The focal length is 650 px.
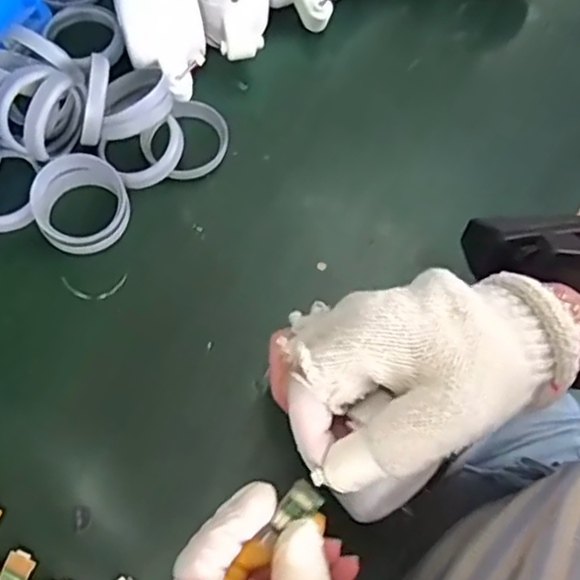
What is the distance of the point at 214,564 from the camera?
0.251m

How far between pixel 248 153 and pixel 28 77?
0.495ft

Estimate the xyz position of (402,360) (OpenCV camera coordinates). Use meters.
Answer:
(0.047, 0.030, 0.276)

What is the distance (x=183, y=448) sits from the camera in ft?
1.194

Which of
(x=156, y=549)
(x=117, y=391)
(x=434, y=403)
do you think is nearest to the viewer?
(x=434, y=403)

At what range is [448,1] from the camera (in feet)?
1.717

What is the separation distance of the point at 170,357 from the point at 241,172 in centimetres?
14.1

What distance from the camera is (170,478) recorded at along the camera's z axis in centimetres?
35.5

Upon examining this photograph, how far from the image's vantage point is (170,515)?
1.130 ft

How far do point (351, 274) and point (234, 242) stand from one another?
8.0cm

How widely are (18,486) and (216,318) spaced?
5.91 inches

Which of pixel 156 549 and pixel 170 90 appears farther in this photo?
pixel 170 90

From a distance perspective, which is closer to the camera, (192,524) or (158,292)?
(192,524)

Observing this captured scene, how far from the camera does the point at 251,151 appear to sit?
457 mm

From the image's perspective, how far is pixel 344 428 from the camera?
29.6 centimetres

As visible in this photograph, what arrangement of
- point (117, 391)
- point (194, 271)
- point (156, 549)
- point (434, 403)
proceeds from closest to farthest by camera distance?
point (434, 403), point (156, 549), point (117, 391), point (194, 271)

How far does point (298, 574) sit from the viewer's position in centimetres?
25.5

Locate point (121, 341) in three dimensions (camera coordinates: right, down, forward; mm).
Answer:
(-104, 32, 391)

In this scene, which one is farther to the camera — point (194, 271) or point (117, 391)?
point (194, 271)

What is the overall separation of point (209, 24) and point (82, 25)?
0.105 metres

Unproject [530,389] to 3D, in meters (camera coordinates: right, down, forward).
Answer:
(0.103, 0.043, 0.285)

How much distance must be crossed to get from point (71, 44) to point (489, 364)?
1.308 ft

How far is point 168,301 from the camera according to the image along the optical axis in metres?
0.406
